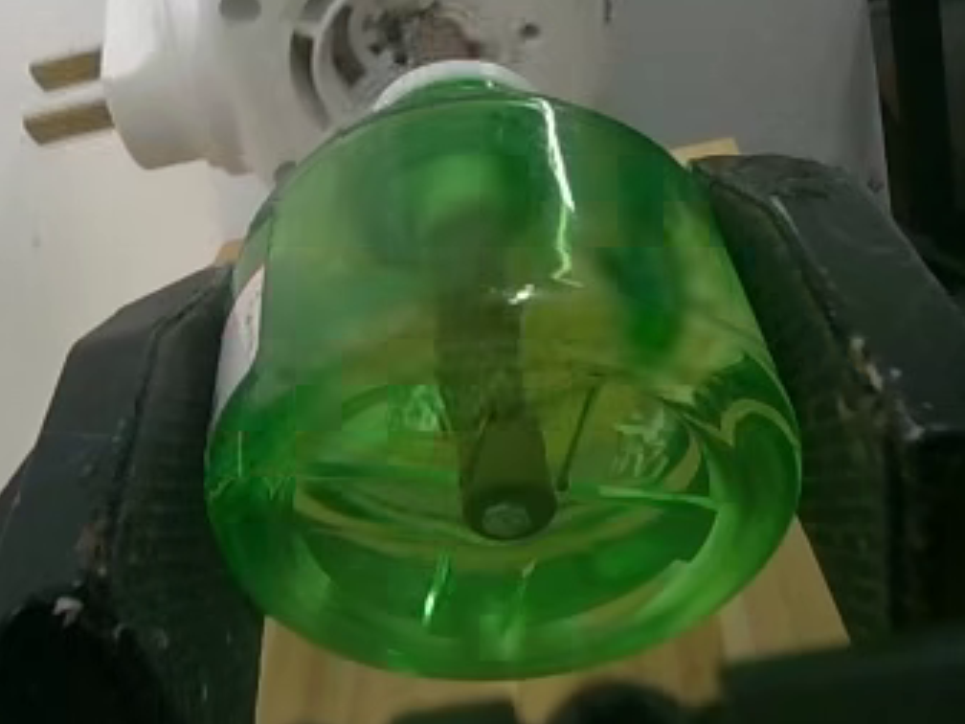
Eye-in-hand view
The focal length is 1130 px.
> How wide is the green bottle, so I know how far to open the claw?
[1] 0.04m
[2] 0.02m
[1] 0.04m
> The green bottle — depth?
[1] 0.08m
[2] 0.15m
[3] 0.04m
[1] 0.08m
